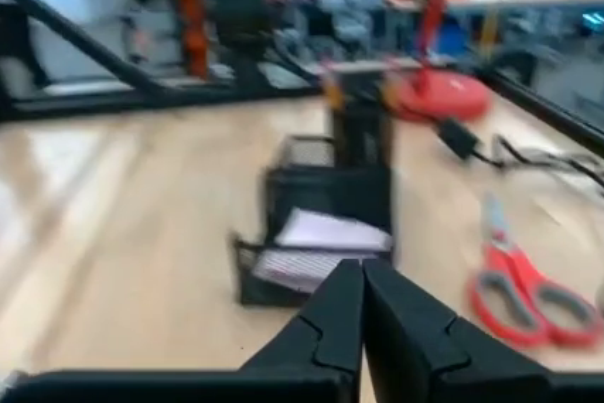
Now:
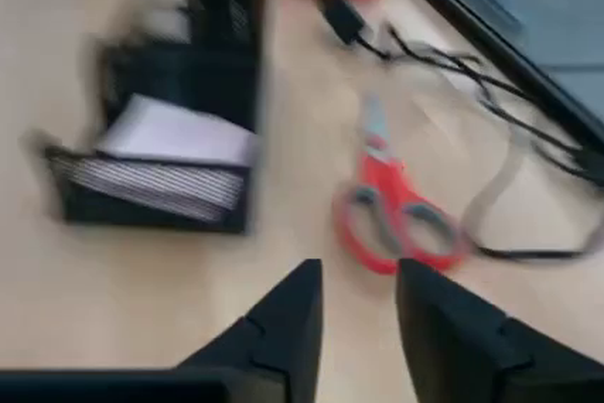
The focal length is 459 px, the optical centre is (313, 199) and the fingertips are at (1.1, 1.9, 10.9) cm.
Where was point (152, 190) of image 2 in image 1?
[308, 276]
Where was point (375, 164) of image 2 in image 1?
[499, 253]
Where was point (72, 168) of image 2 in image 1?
[253, 259]
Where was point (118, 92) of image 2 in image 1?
[280, 205]
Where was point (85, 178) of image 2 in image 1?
[261, 266]
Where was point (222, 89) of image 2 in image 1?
[362, 198]
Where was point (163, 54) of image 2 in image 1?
[313, 174]
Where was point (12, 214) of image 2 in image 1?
[205, 297]
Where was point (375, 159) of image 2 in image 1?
[499, 249]
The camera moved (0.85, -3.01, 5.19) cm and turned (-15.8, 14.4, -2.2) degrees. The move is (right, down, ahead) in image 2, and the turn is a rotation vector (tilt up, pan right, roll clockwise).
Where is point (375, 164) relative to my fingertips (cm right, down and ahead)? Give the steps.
In image 1: (499, 253)
Lens distortion: small
Corrected for the turn = (499, 253) rotated by (15.8, -14.4, 2.2) degrees = (375, 130)
Parallax in y = 130 - 164 = -34 px
Pixels from centre = 130 - 199 = -69 px
Depth = (focal length * move down - pixels from centre * move ahead) / parallax = (459 * (-3.01) - (-69) * 5.19) / (-34) = (-1381.59 - (-358.11)) / (-34) = -1023.48 / (-34) = 30.1 cm
Right of the camera = (x - centre x) * depth / focal length = (375 - 313) * 30.1 / 459 = 4.1 cm
Down from the camera = (y - centre y) * depth / focal length = (164 - 199) * 30.1 / 459 = -2.3 cm
Offset = (right, down, depth) - fingertips = (4.1, -2.3, 30.1) - (1.1, 1.9, 10.9) = (3.0, -4.2, 19.2) cm
Would the fingertips close on that exact spot? no
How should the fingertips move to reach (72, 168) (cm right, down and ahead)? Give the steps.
In image 1: (253, 259)
Lens distortion: small
Corrected for the turn = (253, 259) rotated by (15.8, -14.4, 2.2) degrees = (128, 126)
Parallax in x = 128 - 72 = 56 px
Pixels from centre = 128 - 313 = -185 px
Depth = (focal length * move right - pixels from centre * move ahead) / parallax = (459 * 0.85 - (-185) * 5.19) / 56 = (390.15 - (-960.15)) / 56 = 1350.3 / 56 = 24.1 cm
Right of the camera = (x - centre x) * depth / focal length = (72 - 313) * 24.1 / 459 = -12.7 cm
Down from the camera = (y - centre y) * depth / focal length = (168 - 199) * 24.1 / 459 = -1.6 cm
Offset = (right, down, depth) - fingertips = (-12.7, -1.6, 24.1) - (1.1, 1.9, 10.9) = (-13.8, -3.5, 13.2) cm
Would the fingertips close on that exact spot? no
